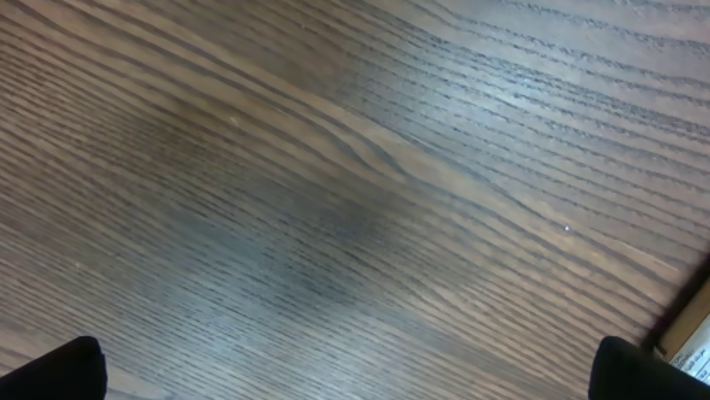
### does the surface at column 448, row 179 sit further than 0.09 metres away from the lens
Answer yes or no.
yes

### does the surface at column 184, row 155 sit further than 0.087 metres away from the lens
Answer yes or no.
yes

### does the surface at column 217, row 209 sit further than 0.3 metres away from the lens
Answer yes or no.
no

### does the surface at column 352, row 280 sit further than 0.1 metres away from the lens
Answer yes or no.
yes

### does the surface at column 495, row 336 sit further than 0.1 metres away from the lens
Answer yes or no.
yes

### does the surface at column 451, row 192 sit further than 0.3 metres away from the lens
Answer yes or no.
no

